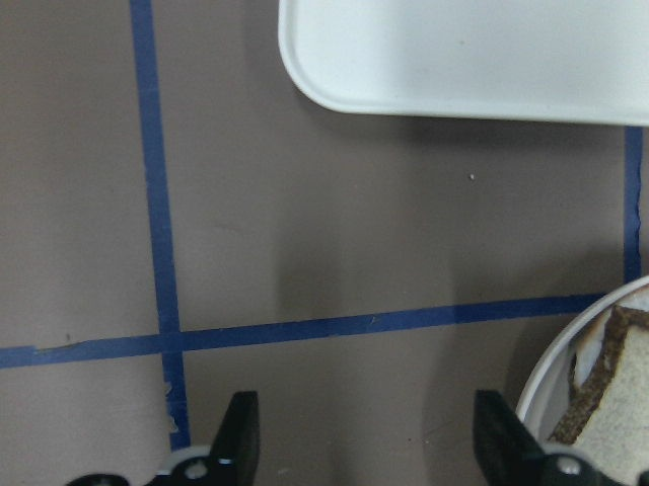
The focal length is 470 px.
Is the gap between the fingertips and the bread located at [604, 422] smaller than 20 centimetres? Format: JSON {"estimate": true}
